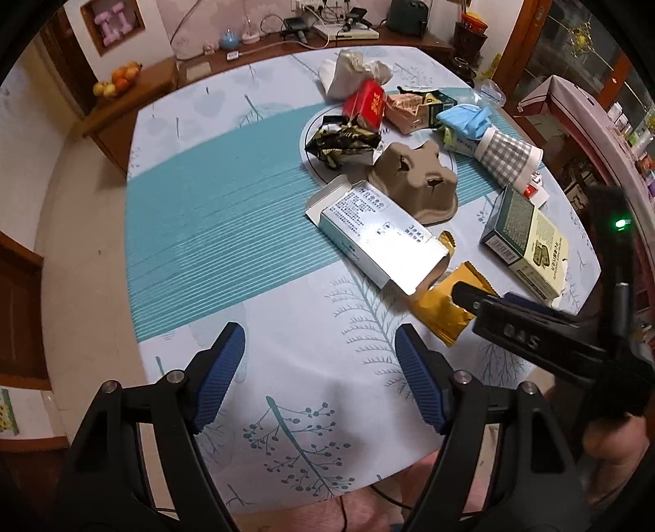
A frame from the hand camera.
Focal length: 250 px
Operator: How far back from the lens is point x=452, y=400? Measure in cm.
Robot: Approx. 6.1 centimetres
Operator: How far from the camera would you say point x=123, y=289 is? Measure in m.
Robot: Approx. 0.880 metres
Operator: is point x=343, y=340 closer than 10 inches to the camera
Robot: Yes
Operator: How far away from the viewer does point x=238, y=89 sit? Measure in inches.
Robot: Approx. 13.1 inches
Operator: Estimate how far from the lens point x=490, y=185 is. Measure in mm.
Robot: Approx. 267 millimetres
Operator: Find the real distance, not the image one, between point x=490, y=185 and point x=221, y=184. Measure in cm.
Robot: Approx. 33.4 centimetres
